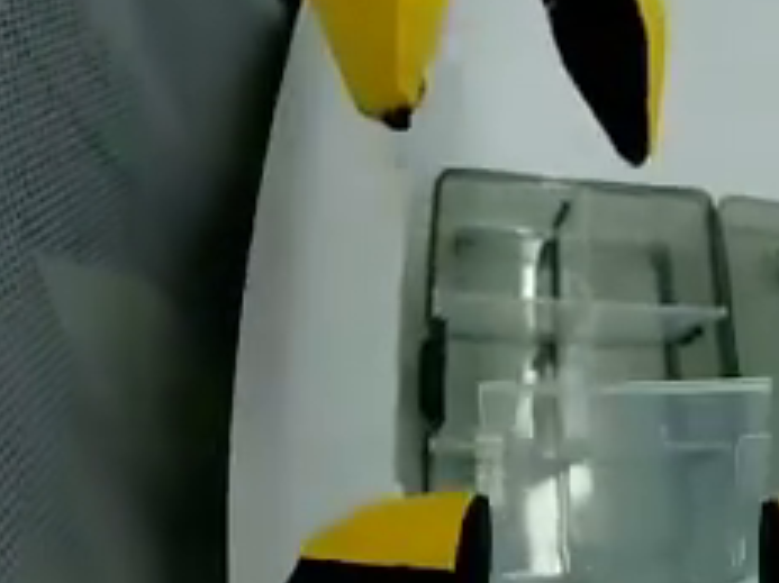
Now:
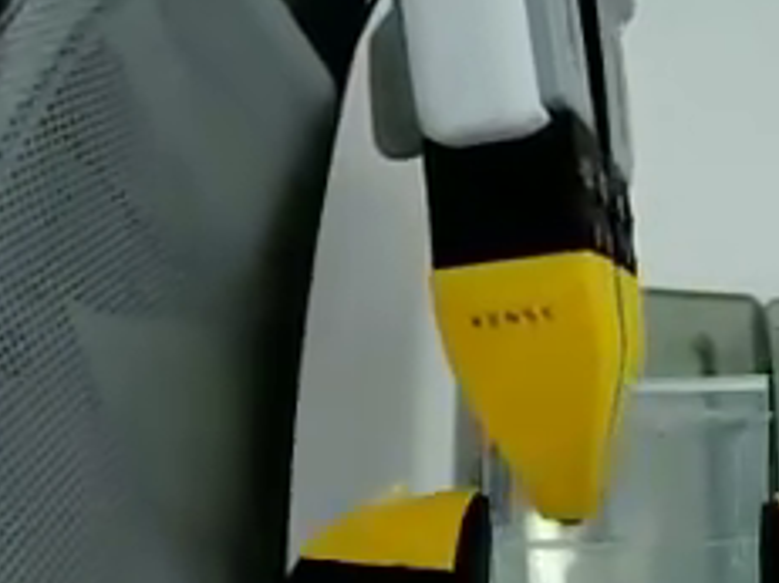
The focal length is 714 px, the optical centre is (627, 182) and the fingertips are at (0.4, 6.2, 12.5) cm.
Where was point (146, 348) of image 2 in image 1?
[90, 269]
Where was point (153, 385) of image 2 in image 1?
[95, 309]
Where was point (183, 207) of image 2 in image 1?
[132, 136]
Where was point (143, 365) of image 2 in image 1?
[86, 286]
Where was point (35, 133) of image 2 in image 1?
out of view
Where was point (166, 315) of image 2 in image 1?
[113, 248]
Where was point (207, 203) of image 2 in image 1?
[155, 136]
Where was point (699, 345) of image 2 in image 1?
[653, 253]
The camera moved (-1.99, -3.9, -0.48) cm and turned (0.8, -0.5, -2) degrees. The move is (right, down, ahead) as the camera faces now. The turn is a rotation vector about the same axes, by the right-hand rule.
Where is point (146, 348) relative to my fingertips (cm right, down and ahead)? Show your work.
Match in image 1: (90, 269)
Lens distortion: too large to triangulate
Depth by eye ≈ 22.1 cm
Right of the camera ≈ -18.2 cm
Down from the camera ≈ 6.3 cm
Offset = (right, down, depth) − fingertips = (-18.2, 6.3, 22.1) − (0.4, 6.2, 12.5) = (-18.6, 0.1, 9.6) cm
Between the fingers? no
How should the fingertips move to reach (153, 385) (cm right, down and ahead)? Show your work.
Match in image 1: (95, 309)
Lens distortion: too large to triangulate
Depth by eye ≈ 22.1 cm
Right of the camera ≈ -18.1 cm
Down from the camera ≈ 7.8 cm
Offset = (right, down, depth) − fingertips = (-18.1, 7.8, 22.1) − (0.4, 6.2, 12.5) = (-18.5, 1.6, 9.6) cm
Between the fingers? no
